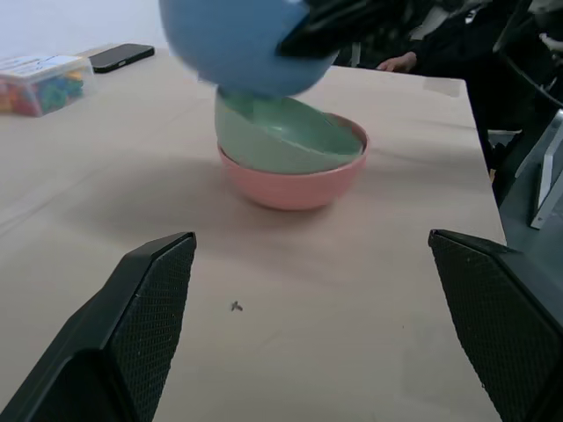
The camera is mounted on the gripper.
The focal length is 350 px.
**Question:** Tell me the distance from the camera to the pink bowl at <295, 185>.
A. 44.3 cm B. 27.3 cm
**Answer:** B.

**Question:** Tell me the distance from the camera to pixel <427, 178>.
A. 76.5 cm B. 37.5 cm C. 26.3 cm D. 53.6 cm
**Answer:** B.

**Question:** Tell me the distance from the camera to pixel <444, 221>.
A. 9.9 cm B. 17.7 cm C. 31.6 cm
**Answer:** C.

